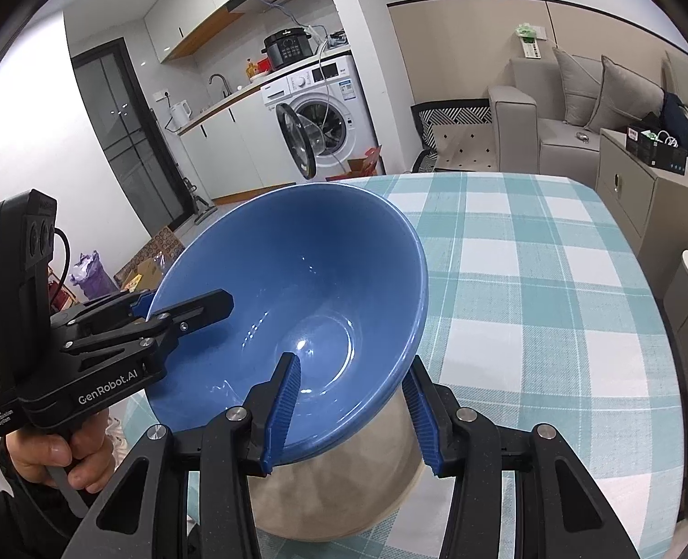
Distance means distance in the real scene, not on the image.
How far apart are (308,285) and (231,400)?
98 mm

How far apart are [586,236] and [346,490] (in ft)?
1.432

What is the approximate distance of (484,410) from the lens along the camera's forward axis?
0.628 feet

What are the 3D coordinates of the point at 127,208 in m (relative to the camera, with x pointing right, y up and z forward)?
(-1.317, 0.448, 1.285)

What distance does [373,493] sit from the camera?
156 millimetres

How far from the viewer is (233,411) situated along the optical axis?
0.076 metres

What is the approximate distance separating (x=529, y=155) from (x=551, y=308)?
1029 millimetres

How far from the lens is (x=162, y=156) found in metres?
1.951

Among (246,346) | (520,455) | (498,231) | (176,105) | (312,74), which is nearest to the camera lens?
(520,455)

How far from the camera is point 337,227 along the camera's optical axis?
0.179 metres

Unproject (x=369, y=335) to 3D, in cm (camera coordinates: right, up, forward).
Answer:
(1.5, -3.2, 16.1)

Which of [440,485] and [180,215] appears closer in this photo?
[440,485]

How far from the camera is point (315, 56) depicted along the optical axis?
1166 millimetres

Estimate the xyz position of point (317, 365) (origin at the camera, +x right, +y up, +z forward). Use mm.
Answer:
(-18, -57, 180)

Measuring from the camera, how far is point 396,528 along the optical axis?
0.457ft

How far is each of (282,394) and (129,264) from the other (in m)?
1.736

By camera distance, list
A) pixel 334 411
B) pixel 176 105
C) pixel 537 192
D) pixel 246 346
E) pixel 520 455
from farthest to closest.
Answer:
pixel 176 105, pixel 537 192, pixel 246 346, pixel 334 411, pixel 520 455

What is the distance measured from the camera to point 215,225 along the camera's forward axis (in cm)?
18.7

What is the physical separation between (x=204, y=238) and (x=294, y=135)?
1.581 m

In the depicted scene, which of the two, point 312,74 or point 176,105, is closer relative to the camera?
point 312,74

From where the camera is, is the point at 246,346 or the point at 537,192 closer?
the point at 246,346

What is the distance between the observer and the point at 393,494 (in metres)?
0.139

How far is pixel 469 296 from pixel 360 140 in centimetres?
139.4
